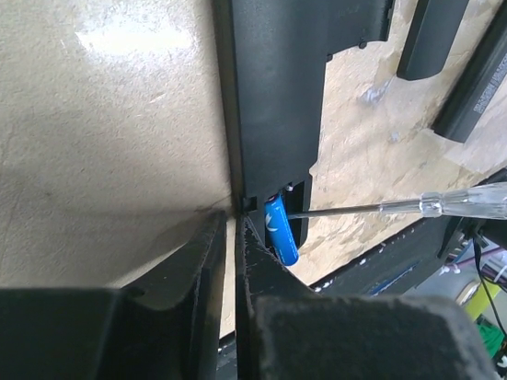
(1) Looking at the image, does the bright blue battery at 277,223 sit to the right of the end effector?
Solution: Yes
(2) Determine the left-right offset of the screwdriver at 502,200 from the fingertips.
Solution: Right 3.8 inches
